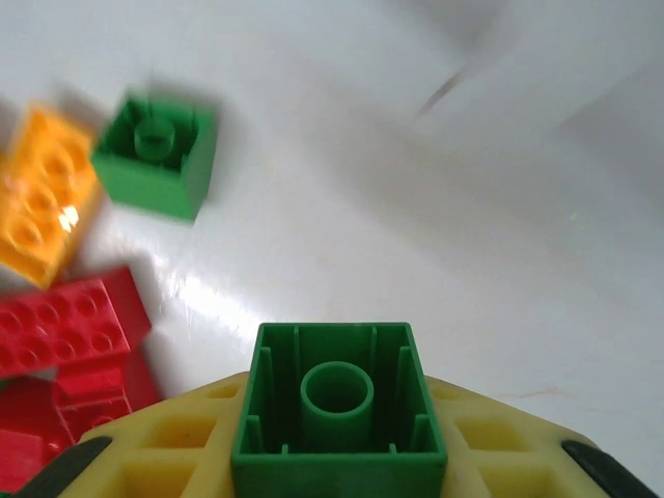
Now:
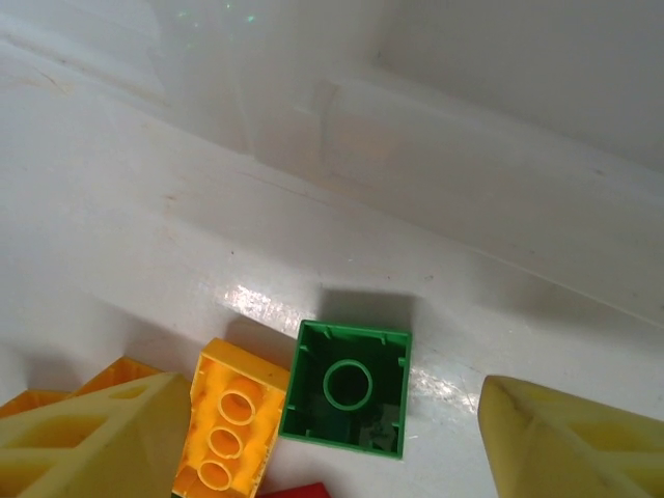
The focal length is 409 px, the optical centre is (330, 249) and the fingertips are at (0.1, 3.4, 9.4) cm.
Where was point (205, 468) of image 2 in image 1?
[18, 229]
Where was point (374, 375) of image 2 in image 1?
[177, 135]
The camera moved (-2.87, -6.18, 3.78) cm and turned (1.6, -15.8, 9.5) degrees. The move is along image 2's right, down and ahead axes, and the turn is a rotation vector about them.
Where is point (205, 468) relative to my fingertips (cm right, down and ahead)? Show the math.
In image 1: (18, 229)
Lens distortion: small
With the camera's turn undone = (18, 229) rotated by (-1.6, 15.8, -9.5) degrees = (170, 278)
Shift in y = 278 - 468 = -190 px
Pixels from centre = 278 - 249 = 29 px
Depth = (focal length * move down - pixels from centre * move ahead) / shift = (409 * (-6.18) - 29 * 3.78) / (-190) = (-2527.62 - 109.62) / (-190) = -2637.24 / (-190) = 13.9 cm
Right of the camera = (x - centre x) * depth / focal length = (205 - 330) * 13.9 / 409 = -4.2 cm
Down from the camera = (y - centre y) * depth / focal length = (468 - 249) * 13.9 / 409 = 7.4 cm
Offset = (right, down, depth) - fingertips = (-4.2, 7.4, 13.9) - (0.1, 3.4, 9.4) = (-4.3, 4.0, 4.5) cm
Would closing now pinch that exact spot? no
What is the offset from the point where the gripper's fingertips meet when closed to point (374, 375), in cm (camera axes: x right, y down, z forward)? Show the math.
In image 1: (177, 135)
Lens distortion: small
With the camera's turn undone = (177, 135) rotated by (-1.6, 15.8, -9.5) degrees = (282, 170)
Shift in y = 170 - 375 = -205 px
Pixels from centre = 170 - 249 = -79 px
Depth = (focal length * move down - pixels from centre * move ahead) / shift = (409 * (-6.18) - (-79) * 3.78) / (-205) = (-2527.62 - (-298.62)) / (-205) = -2229 / (-205) = 10.9 cm
Right of the camera = (x - centre x) * depth / focal length = (374 - 330) * 10.9 / 409 = 1.2 cm
Down from the camera = (y - centre y) * depth / focal length = (375 - 249) * 10.9 / 409 = 3.4 cm
Offset = (right, down, depth) - fingertips = (1.2, 3.4, 10.9) - (0.1, 3.4, 9.4) = (1.1, 0.0, 1.5) cm
Would closing now pinch that exact spot? maybe
